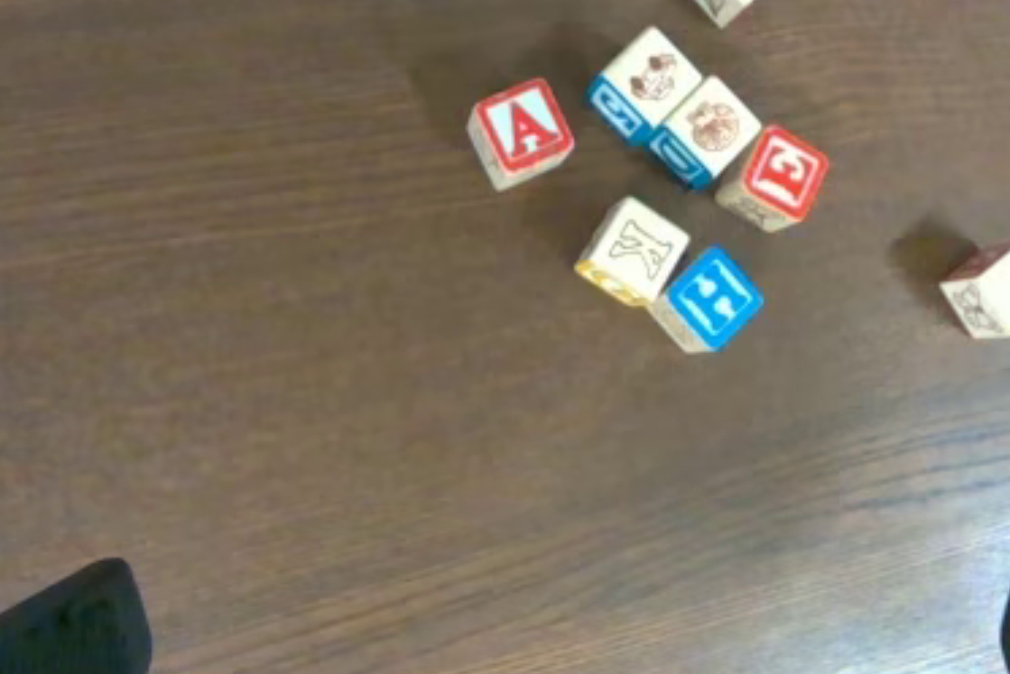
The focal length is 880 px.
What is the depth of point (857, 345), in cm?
39.1
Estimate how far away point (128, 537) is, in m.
0.319
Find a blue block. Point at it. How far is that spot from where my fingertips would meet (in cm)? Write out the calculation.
Where the fingertips would meet: at (572, 604), depth ≈ 9.5 cm
Blue block: at (618, 112), depth ≈ 36.2 cm
Forward = object depth - fingertip depth = 36.2 - 9.5 = 26.7 cm
Right of the fingertips ≈ 1.6 cm
Down from the fingertips ≈ -10.8 cm
Distance = sqrt(forward^2 + right^2 + down^2) = sqrt(26.7^2 + 1.6^2 + (-10.8)^2) = 28.8 cm
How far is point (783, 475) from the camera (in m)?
0.377
